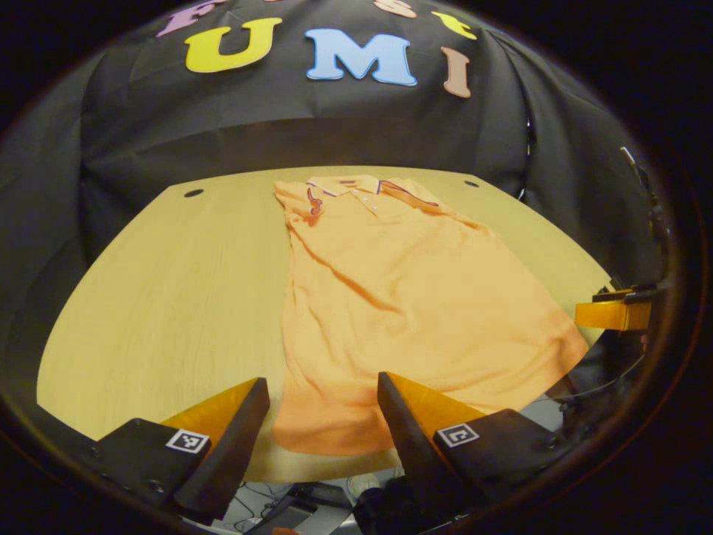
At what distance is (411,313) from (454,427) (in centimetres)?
17.5

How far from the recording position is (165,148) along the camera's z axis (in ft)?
1.642

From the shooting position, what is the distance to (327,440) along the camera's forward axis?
0.431 ft

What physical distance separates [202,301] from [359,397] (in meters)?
0.208

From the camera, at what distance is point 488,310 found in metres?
0.261

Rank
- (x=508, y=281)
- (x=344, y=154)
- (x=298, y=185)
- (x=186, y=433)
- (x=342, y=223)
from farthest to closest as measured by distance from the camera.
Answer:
1. (x=344, y=154)
2. (x=298, y=185)
3. (x=342, y=223)
4. (x=508, y=281)
5. (x=186, y=433)

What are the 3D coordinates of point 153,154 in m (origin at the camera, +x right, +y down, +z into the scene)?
(-0.663, -0.454, 0.491)

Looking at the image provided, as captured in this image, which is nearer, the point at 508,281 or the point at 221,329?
the point at 221,329

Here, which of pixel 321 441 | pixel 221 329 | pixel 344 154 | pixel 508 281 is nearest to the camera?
pixel 321 441

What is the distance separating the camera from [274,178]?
0.590 metres

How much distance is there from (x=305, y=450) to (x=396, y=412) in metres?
0.089

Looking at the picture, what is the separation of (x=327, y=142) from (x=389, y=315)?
0.668 m

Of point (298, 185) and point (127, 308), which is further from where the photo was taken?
point (298, 185)

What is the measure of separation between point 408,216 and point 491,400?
13.97 inches

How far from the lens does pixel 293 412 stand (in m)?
0.148

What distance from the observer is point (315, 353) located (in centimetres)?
19.7

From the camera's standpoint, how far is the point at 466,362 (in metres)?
0.199

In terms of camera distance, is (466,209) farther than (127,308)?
Yes

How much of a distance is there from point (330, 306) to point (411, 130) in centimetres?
76.8

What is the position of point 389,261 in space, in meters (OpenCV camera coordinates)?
(0.044, -0.010, 0.312)

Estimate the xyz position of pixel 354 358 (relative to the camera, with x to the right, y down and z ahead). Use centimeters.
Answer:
(0.1, 9.0, 19.5)

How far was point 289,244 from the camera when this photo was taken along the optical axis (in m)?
0.334

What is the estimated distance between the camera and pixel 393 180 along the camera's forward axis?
0.544 m
